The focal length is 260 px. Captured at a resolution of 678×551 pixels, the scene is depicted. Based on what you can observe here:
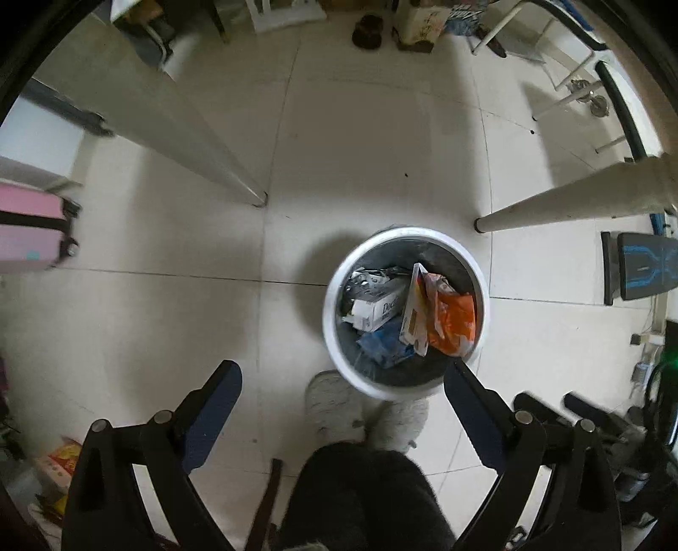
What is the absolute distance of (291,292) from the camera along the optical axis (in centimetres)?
58.8

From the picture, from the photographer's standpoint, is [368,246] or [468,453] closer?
[368,246]

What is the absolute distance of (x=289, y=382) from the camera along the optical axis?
59.7cm

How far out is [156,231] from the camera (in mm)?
569

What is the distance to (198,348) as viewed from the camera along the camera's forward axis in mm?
584

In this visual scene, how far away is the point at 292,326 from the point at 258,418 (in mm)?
274

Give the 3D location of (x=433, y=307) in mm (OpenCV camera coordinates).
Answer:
(143, 30, 380)

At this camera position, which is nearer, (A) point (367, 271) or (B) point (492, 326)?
(A) point (367, 271)

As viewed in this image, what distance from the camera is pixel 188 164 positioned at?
280 mm

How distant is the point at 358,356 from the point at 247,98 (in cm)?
73.6

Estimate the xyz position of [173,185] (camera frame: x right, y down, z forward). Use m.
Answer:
(-0.456, -0.281, 0.566)

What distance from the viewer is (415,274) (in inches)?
16.29

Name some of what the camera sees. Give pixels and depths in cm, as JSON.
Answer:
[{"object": "orange wrapper", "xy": [453, 322], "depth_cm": 35.3}, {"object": "bin", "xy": [334, 335], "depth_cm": 34.5}]

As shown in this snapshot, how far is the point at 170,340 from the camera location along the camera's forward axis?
58.0cm

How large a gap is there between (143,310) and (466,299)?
76.7cm

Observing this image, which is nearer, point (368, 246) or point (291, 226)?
point (368, 246)

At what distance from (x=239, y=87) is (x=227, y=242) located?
49.2 centimetres

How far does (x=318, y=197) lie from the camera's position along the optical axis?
22.96 inches
